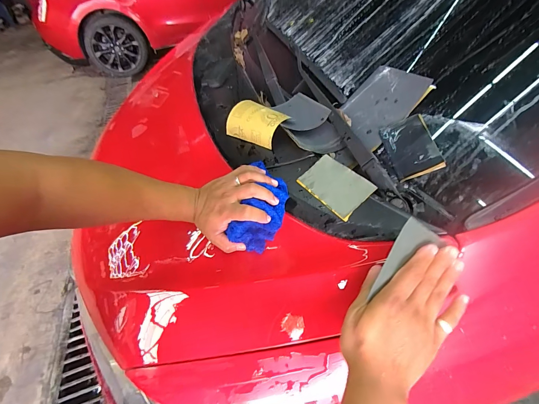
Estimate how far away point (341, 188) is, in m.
0.460
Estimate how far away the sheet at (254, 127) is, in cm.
59.9
